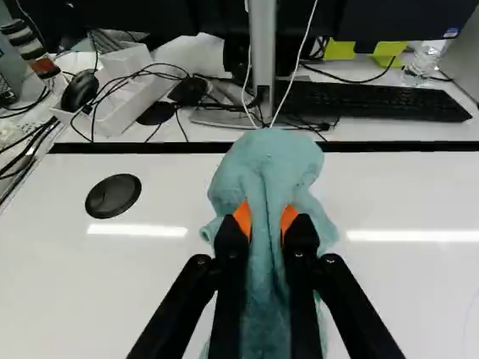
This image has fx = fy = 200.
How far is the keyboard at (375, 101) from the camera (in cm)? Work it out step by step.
Actual span ≈ 40.4 cm
Endpoints: (286, 98), (459, 105)
Apparent span = √((459 − 286)² + (105 − 98)²) = 173 px
Depth = focal length × actual span / apparent span = 200 × 40.4 / 173 = 46.7 cm
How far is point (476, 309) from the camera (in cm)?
25.1
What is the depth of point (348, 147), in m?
0.422
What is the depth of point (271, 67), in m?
0.360
